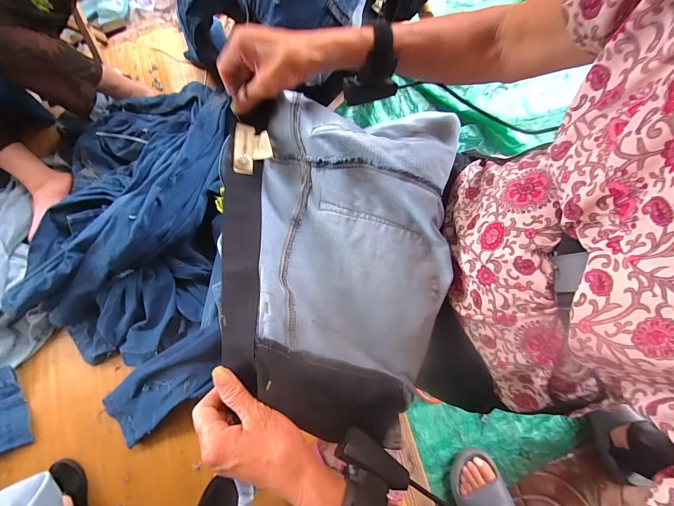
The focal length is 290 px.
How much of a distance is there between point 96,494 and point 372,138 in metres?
0.995

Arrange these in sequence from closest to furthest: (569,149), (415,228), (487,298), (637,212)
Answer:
(637,212), (569,149), (487,298), (415,228)

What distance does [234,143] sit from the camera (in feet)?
1.175

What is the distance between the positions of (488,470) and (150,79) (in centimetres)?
137.2

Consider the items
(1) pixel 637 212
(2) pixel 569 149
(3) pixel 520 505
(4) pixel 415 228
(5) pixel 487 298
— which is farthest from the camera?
(3) pixel 520 505

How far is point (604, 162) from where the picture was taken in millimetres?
232

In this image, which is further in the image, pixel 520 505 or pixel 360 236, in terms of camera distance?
pixel 520 505

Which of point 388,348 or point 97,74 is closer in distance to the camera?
point 388,348

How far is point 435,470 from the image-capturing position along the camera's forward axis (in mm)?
678

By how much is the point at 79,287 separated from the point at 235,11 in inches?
28.07

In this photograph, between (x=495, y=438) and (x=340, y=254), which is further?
(x=495, y=438)

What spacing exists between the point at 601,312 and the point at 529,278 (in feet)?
0.237

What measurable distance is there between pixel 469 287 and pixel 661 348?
0.576 feet

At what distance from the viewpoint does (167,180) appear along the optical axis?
2.036ft

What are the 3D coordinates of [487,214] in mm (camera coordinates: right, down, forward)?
(178, -46, 346)

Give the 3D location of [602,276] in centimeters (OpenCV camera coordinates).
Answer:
(21.0, 1.9, 23.2)

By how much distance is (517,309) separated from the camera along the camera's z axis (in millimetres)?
304

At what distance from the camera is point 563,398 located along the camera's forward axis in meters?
0.330

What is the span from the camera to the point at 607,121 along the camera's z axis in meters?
0.242

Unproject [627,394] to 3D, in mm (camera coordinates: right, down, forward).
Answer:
(257, 125, 259)

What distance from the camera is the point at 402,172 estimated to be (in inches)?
13.20

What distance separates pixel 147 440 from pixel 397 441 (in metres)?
0.704

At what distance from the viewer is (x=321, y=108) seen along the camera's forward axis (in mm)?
374
